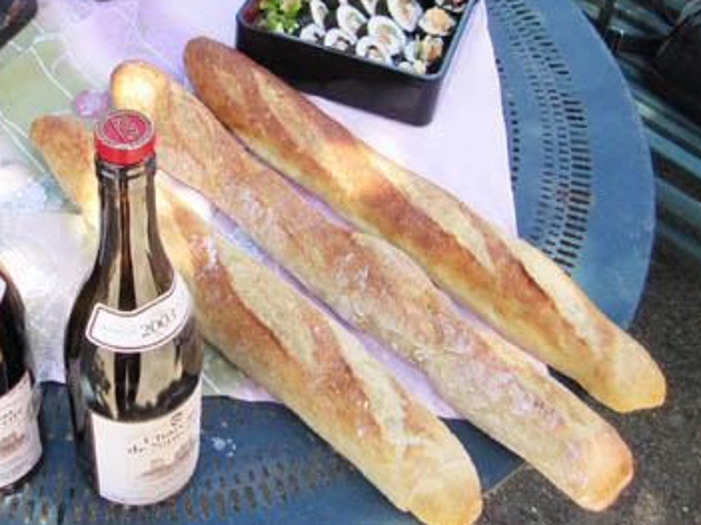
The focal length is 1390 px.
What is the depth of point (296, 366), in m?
0.970
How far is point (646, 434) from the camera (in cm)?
159.1
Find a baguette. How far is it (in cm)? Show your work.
Position in the image: (386, 298)
Endpoints: (114, 74), (622, 486)
Size in the image = sqrt((622 - 114)**2 + (486 - 74)**2) = 654 px
Actual size ~ 47.8 cm
Depth = focal length * actual size / size in the image = 1390 * 47.8 / 654 = 101.6 cm
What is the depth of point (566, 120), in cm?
123.3
